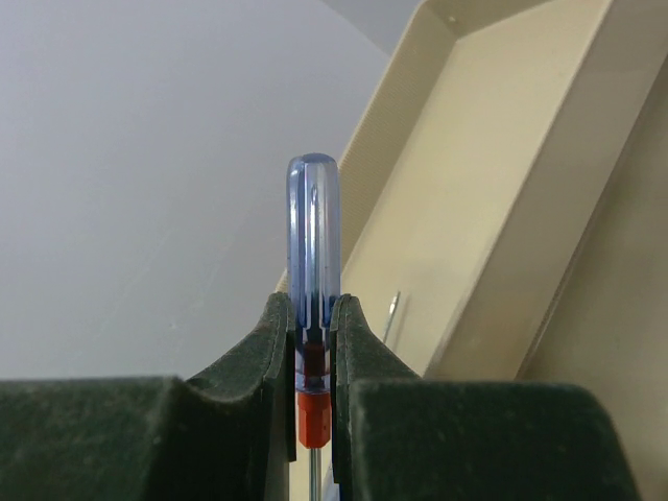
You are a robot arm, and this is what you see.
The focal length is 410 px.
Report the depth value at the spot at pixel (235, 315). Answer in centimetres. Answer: 46.1 centimetres.
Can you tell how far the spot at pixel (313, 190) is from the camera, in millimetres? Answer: 128 millimetres.
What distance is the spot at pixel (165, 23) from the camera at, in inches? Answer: 15.7 inches.
